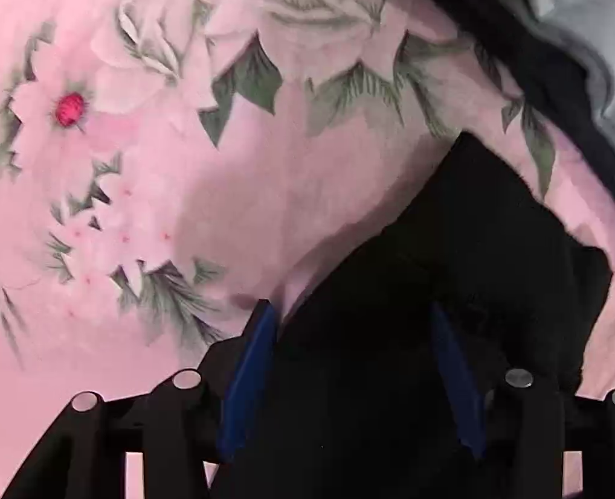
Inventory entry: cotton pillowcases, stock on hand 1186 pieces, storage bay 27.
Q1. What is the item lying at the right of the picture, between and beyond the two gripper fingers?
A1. It is a piece of plain black cloth, possibly a garment.

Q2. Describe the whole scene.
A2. A black gripper with blue pads on its two fingers reaches in from the bottom edge toward a piece of black fabric. The fabric lies on a pink cloth printed with pale flowers and green leaves. A dark strip and some grey material show in the top right corner.

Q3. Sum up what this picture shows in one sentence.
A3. A two-fingered gripper is positioned over a dark piece of fabric lying on a flowery pink cloth.

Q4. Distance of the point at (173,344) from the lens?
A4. around 0.139 meters

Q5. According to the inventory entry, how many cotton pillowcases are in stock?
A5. There are 1186 pieces in stock.

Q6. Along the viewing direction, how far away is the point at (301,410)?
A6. around 0.121 meters

